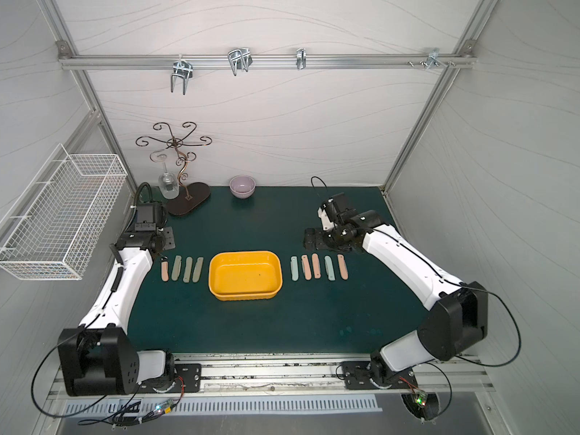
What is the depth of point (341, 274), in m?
0.959
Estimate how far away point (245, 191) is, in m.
1.173
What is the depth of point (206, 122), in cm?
101.5
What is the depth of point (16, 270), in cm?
58.1
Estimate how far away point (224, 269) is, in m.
0.969
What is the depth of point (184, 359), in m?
0.806
